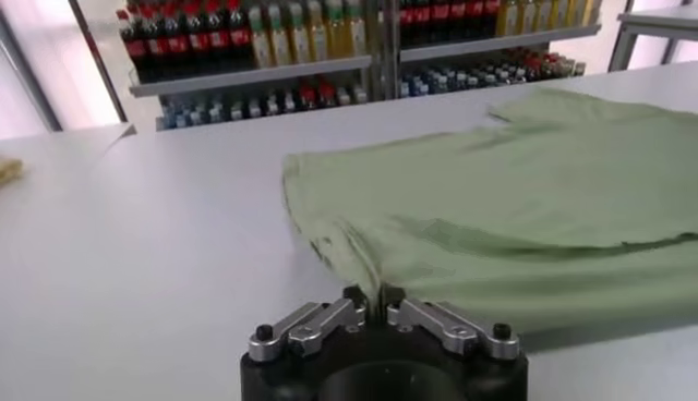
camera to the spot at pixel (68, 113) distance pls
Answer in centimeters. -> 194.8 cm
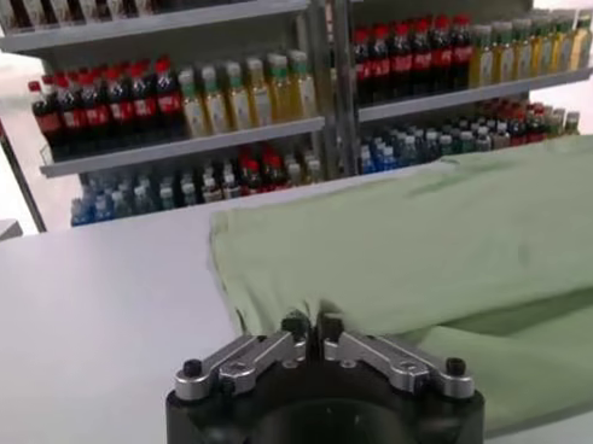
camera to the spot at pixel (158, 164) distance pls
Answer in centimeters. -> 148.1 cm
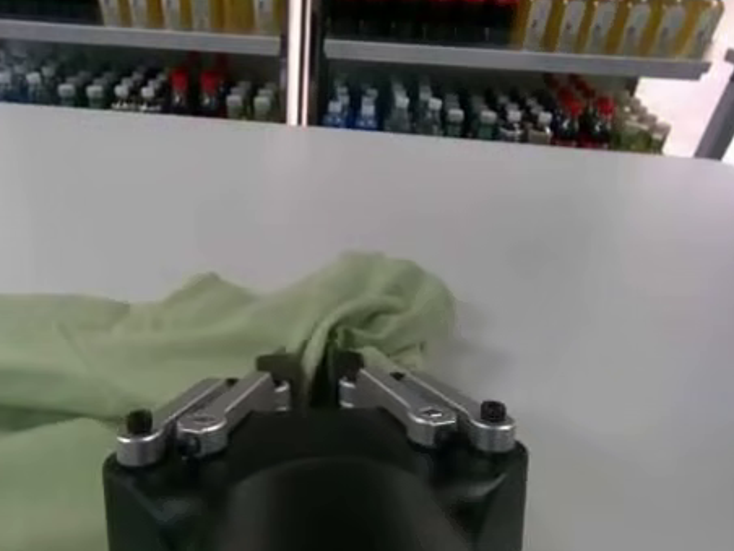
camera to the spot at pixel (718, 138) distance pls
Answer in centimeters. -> 119.5 cm
